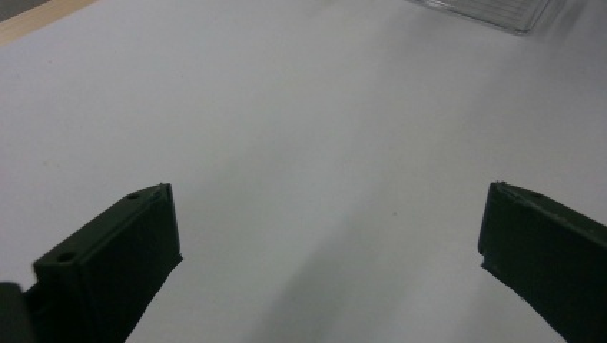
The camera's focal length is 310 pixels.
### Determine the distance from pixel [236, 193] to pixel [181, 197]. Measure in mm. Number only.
34

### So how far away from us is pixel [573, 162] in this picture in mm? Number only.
193

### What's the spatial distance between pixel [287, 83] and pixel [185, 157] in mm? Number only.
96

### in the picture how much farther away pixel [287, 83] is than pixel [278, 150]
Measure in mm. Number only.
37

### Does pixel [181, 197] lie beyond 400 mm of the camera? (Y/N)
N

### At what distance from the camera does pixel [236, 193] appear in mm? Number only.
187

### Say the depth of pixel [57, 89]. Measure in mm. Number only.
245

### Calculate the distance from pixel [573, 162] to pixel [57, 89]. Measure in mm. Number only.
372

